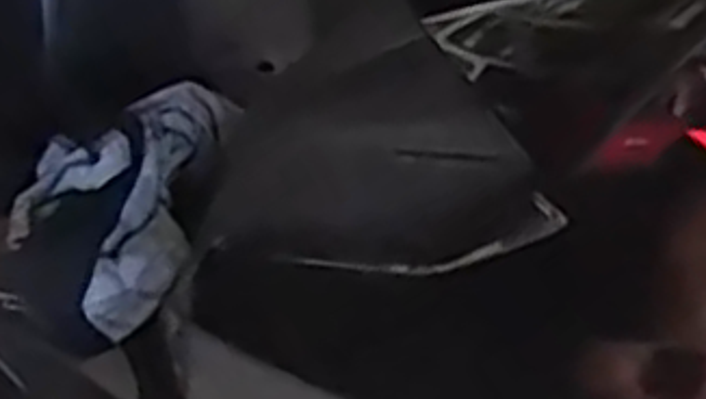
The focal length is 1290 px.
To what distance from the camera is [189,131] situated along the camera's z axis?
2.419ft

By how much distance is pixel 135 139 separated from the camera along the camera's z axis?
702 mm

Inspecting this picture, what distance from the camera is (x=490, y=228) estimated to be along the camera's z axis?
38.5cm

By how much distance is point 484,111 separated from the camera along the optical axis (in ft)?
1.258

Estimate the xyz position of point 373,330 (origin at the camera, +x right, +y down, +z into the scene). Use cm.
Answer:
(0.6, 4.2, 42.2)

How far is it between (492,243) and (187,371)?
195 millimetres

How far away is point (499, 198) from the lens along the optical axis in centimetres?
38.2

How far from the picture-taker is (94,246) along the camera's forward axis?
0.663 metres

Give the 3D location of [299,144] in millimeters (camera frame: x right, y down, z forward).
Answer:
(-20, -21, 495)

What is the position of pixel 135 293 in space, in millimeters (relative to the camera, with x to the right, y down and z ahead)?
(-108, 47, 637)

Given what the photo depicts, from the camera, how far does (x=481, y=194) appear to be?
0.386 metres

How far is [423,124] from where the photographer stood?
0.407 metres

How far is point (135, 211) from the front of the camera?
0.685 metres
